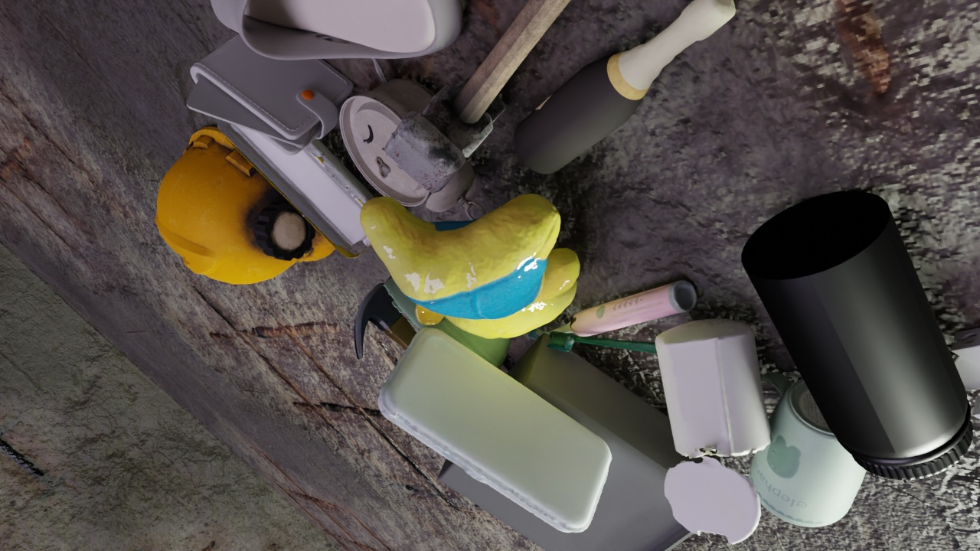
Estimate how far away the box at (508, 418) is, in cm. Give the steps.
Edge pixels: (396, 365), (599, 501)
Actual size across the line of sight ≈ 22.1 cm
Apparent size = sqrt((599 - 396)^2 + (501 - 365)^2) = 244 px
Focal length ≈ 700 px
Distance = focal length * actual size / apparent size = 700 * 22.1 / 244 = 63.4 cm
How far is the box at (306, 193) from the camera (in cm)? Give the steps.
Edge pixels: (224, 121), (358, 254)
Actual size across the line of sight ≈ 19.6 cm
Apparent size = sqrt((358 - 224)^2 + (254 - 121)^2) = 189 px
Distance = focal length * actual size / apparent size = 700 * 19.6 / 189 = 72.6 cm
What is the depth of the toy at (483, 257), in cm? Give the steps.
Edge pixels: (380, 260), (577, 256)
Actual size across the line of sight ≈ 15.6 cm
Apparent size = sqrt((577 - 380)^2 + (260 - 256)^2) = 197 px
Distance = focal length * actual size / apparent size = 700 * 15.6 / 197 = 55.4 cm
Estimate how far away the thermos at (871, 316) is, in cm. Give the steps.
Edge pixels: (797, 203), (933, 474)
Actual size across the line of sight ≈ 19.7 cm
Apparent size = sqrt((933 - 797)^2 + (474 - 203)^2) = 303 px
Distance = focal length * actual size / apparent size = 700 * 19.7 / 303 = 45.5 cm
